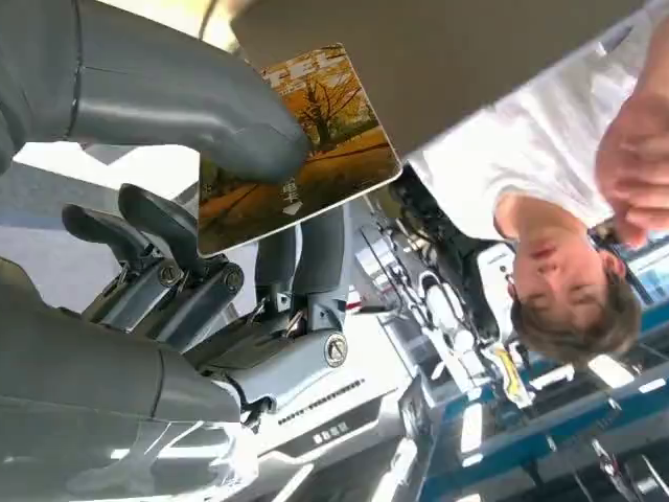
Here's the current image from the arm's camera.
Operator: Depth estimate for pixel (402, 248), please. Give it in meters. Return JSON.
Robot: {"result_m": 2.28}
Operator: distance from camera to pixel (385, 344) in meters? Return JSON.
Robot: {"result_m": 6.05}
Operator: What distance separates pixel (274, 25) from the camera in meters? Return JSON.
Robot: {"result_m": 0.41}
